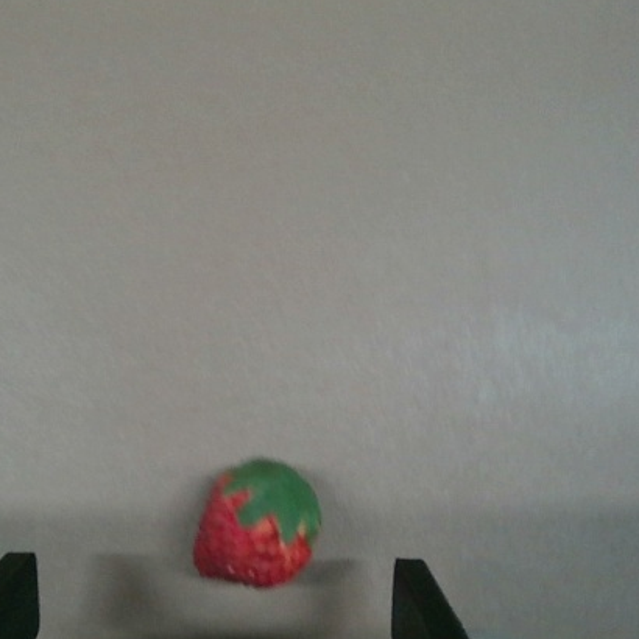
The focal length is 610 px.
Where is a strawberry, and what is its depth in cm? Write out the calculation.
Pixel: (261, 521)
Endpoints: (243, 584), (277, 462)
Size in the image = √((277 − 243)² + (584 − 462)²) = 127 px
Physical size ≈ 3.2 cm
Distance = focal length × physical size ÷ size in the image = 610 × 3.2 ÷ 127 = 15.4 cm
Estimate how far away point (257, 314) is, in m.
0.181
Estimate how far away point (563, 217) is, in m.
0.188
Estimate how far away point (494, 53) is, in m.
0.197
